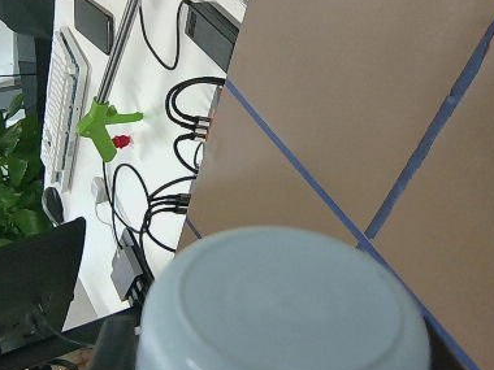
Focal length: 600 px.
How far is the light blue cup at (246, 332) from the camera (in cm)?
11.7
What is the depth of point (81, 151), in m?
1.36
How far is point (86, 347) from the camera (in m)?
1.11
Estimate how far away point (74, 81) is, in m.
1.22
